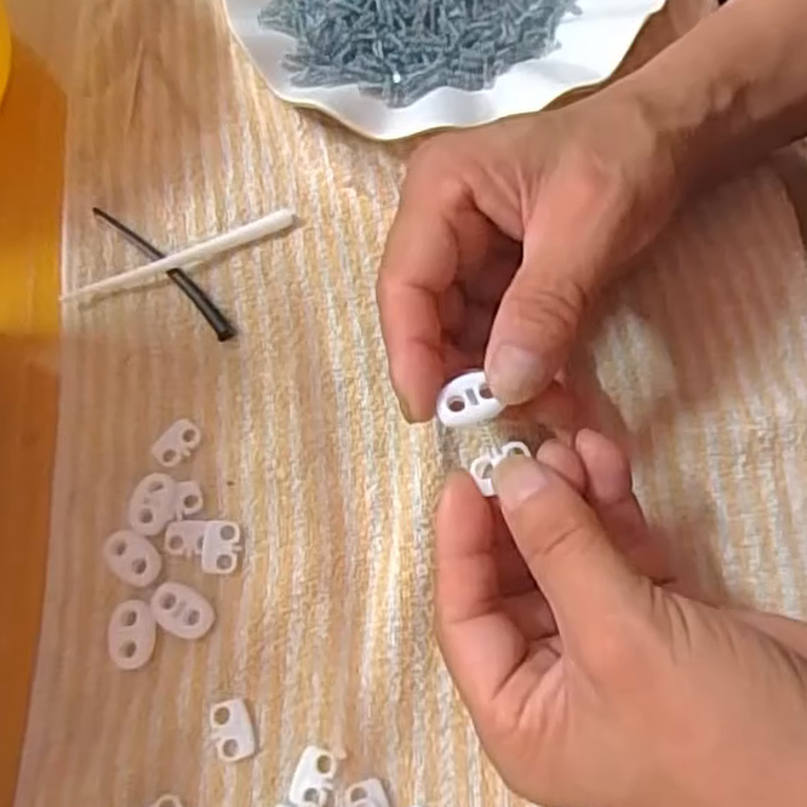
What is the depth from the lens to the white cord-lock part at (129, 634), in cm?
28.1
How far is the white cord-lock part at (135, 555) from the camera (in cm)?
29.1
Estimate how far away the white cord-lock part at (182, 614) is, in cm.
28.3
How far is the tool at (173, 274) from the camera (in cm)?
33.4
